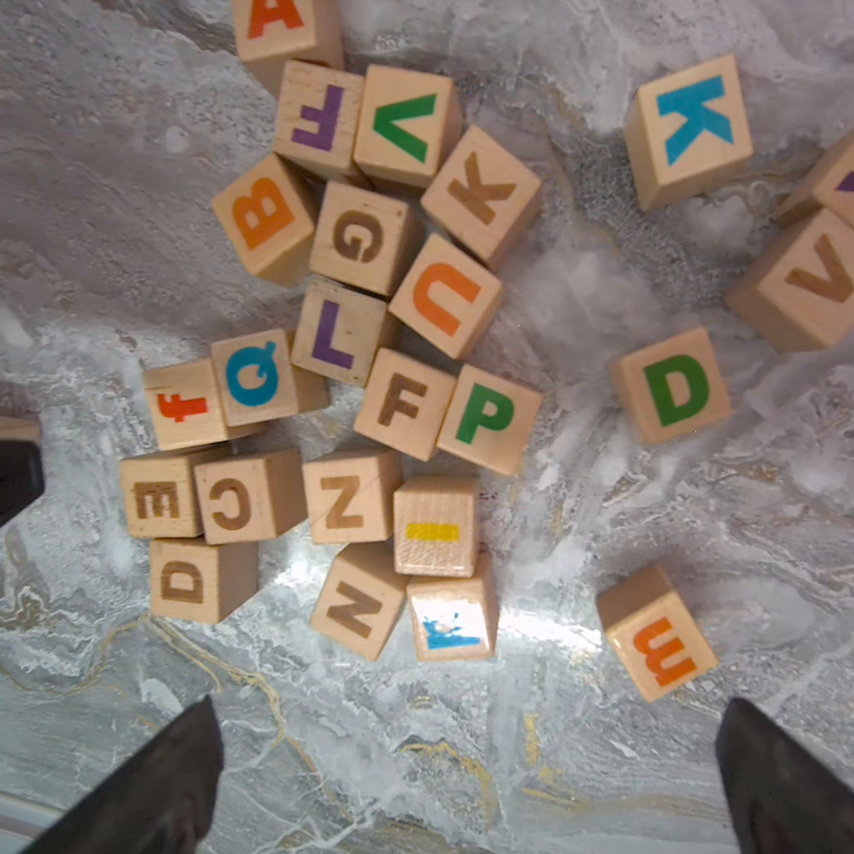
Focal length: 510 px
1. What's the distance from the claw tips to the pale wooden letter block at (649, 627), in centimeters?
10.6 centimeters.
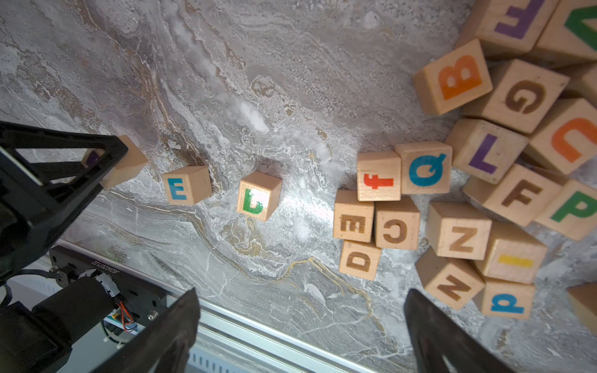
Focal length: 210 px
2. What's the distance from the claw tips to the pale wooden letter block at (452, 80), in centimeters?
14.3 centimeters.
